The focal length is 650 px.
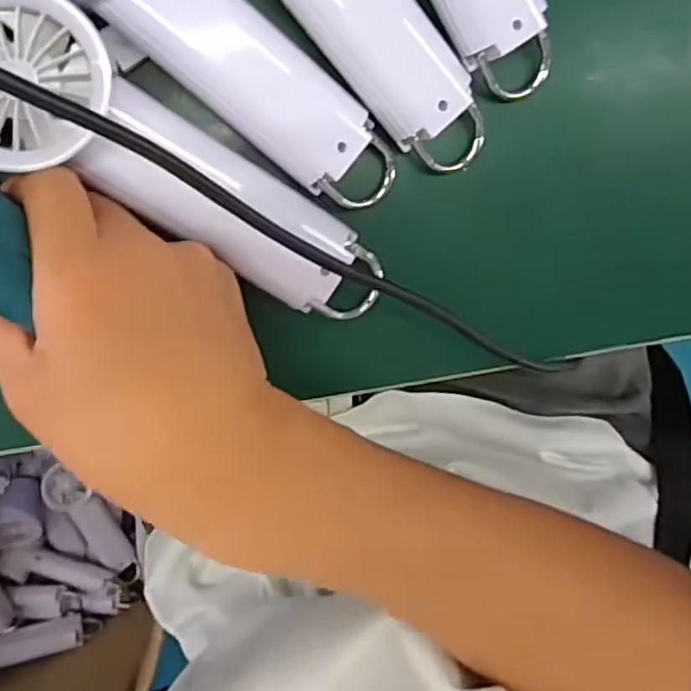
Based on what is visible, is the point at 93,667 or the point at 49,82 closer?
the point at 49,82

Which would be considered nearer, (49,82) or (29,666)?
(49,82)

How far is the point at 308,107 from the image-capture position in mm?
248

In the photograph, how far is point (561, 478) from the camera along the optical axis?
400 millimetres

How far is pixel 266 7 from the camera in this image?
24.6 cm

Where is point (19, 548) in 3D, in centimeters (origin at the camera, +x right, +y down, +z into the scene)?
(-42.4, 24.6, 88.9)

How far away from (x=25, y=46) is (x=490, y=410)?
31.8 centimetres

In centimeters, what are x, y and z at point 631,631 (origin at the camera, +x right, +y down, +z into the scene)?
(9.9, 9.4, 26.0)

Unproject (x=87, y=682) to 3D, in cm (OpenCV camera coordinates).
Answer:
(-30.0, 37.0, 82.8)

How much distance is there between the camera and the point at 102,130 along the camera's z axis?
169 mm

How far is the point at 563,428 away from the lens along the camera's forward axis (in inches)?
16.56

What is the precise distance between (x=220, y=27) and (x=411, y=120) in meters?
0.086

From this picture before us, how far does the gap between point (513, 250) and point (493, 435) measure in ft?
0.362

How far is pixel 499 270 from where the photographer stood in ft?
1.307

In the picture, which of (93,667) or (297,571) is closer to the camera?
(297,571)

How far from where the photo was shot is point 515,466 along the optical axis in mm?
402

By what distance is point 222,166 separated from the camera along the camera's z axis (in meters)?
0.247

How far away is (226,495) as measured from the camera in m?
0.227

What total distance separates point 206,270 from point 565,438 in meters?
0.273

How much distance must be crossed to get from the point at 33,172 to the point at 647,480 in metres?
0.371

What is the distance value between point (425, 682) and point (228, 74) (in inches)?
10.28
